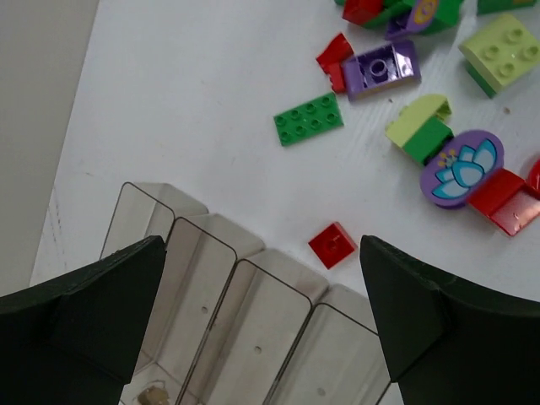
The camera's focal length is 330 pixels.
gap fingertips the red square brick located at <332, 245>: 17 cm
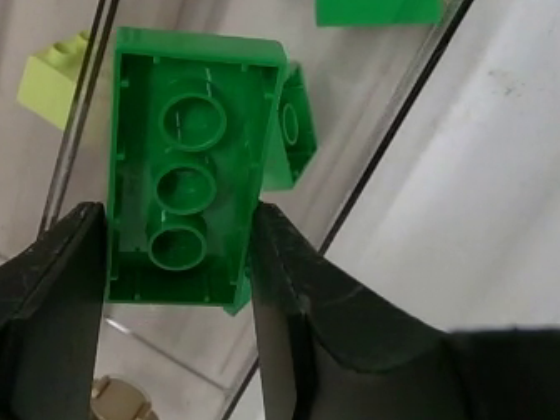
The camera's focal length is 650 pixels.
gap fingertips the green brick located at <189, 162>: 3 cm
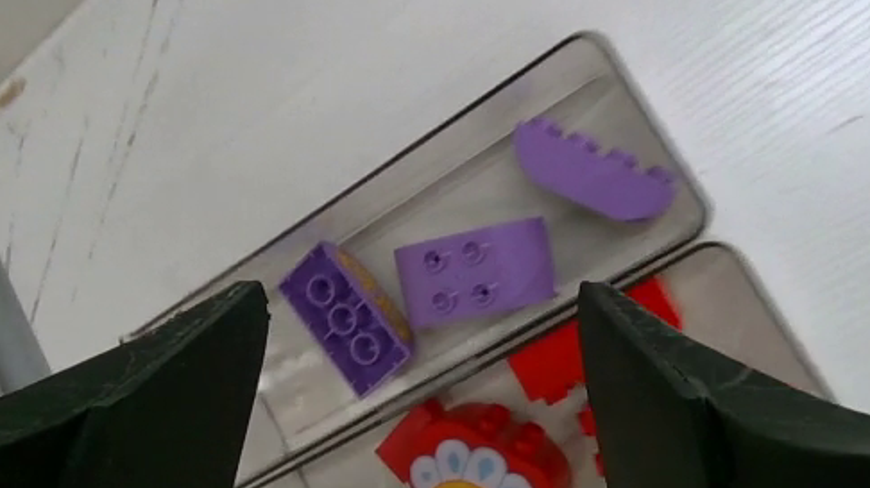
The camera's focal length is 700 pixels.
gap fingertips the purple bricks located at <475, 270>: 11 cm
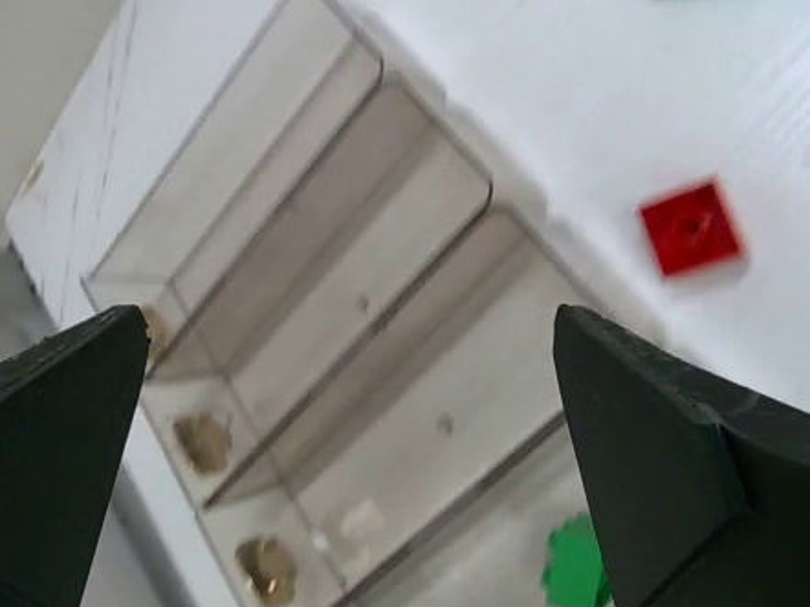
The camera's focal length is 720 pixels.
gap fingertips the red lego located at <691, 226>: 18 cm
